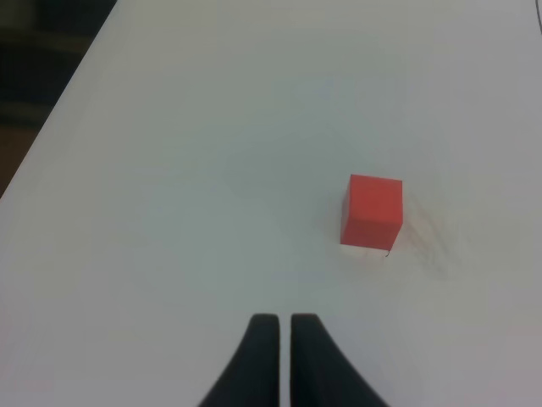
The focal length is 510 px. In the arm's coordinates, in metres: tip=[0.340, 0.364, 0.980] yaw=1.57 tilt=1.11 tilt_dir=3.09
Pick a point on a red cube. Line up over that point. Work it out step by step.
Red cube: pixel (372, 213)
Where the gripper would land: below the picture
Error right in the picture ≈ 0.081 m
Error up in the picture ≈ 0.173 m
Picture right, in the arm's axes = (cos(yaw), sin(yaw)) = (cos(1.57), sin(1.57)) = (0.001, 1.000)
Picture up, in the arm's axes = (-sin(yaw), cos(yaw)) = (-1.000, 0.001)
Move = error right * picture right + error up * picture up = 0.081 * (0.001, 1.000) + 0.173 * (-1.000, 0.001) = (-0.173, 0.081) m
New position = tip + move = (0.340, 0.364) + (-0.173, 0.081) = (0.167, 0.445) m
Length of the move = sqrt((-0.173)^2 + 0.081^2) = 0.191 m
Lined up to begin with (within 0.02 m)? 0.191 >= 0.02, so no
